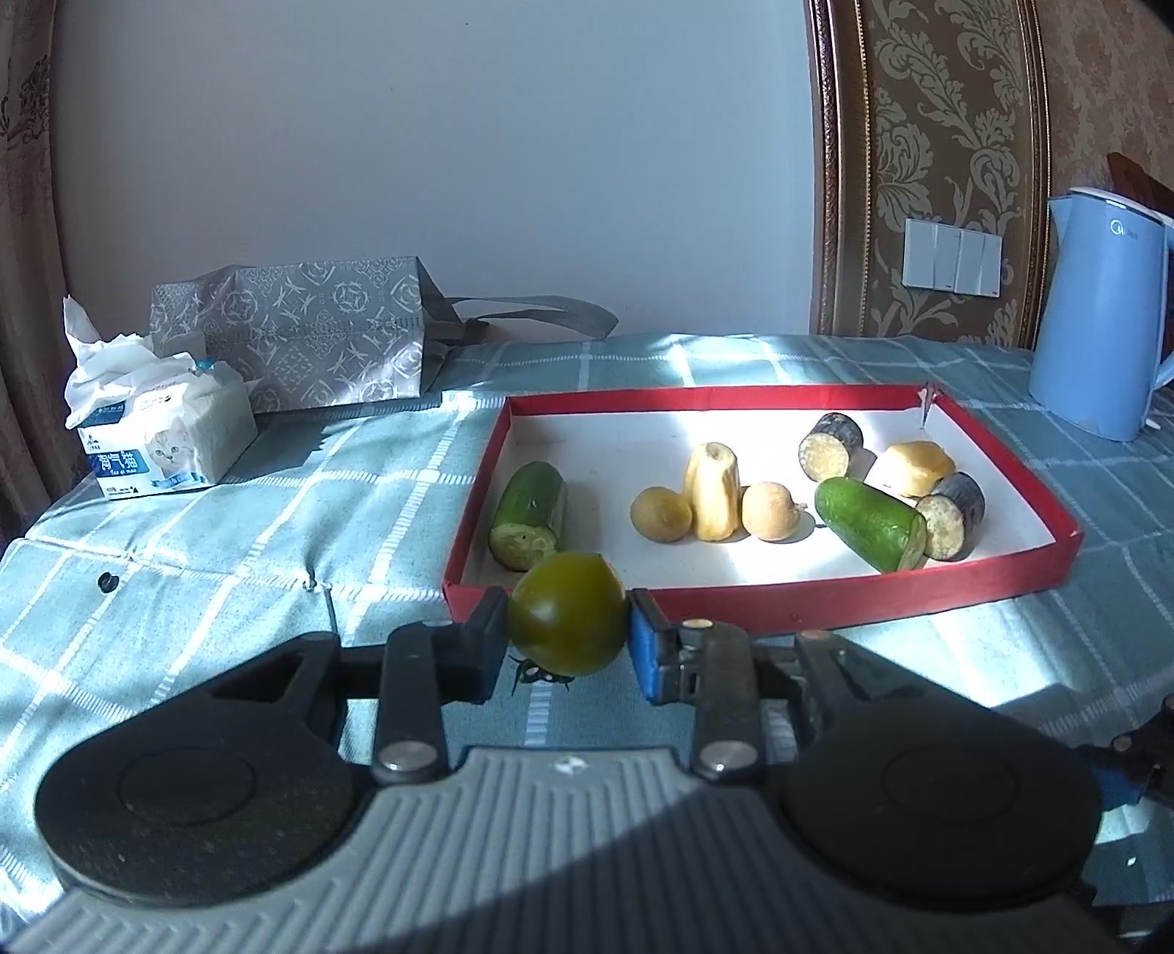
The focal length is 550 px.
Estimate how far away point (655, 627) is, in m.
0.107
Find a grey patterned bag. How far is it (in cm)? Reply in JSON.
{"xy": [323, 332], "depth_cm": 42.7}
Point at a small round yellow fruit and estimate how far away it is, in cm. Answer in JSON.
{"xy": [662, 514], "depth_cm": 25.6}
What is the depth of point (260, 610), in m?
0.236
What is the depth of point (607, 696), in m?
0.193
